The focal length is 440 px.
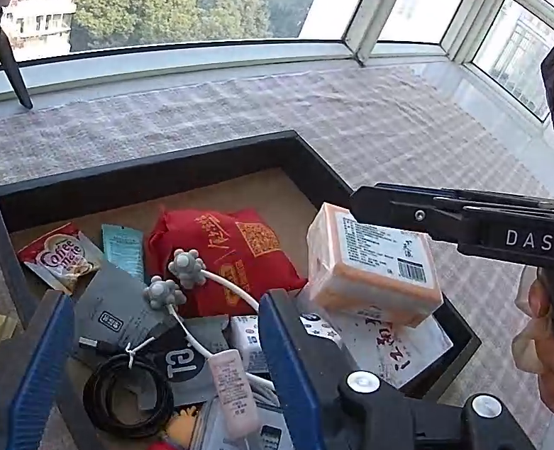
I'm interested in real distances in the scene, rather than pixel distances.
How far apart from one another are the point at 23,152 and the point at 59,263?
15.2 centimetres

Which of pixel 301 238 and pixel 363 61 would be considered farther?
pixel 363 61

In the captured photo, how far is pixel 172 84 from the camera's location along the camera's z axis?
0.568 meters

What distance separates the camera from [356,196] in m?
0.220

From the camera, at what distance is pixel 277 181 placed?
1.678 feet

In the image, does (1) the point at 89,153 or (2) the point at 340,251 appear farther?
(1) the point at 89,153

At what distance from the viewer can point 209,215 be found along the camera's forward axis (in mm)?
362

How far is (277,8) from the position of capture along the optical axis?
0.704m

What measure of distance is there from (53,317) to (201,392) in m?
0.210

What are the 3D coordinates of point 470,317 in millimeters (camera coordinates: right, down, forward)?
(247, 116, 501)

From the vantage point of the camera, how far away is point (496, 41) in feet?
4.517

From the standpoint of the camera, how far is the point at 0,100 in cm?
40.7

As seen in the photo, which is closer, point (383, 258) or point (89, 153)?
point (383, 258)

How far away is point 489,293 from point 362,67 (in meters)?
0.592

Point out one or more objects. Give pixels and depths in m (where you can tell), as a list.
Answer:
- black coiled cable (130, 395)
- black tray (147, 179): 0.388 m

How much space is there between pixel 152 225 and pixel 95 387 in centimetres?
17.2

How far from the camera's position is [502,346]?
49.2cm

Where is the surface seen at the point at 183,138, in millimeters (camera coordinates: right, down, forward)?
(-109, -102, 497)
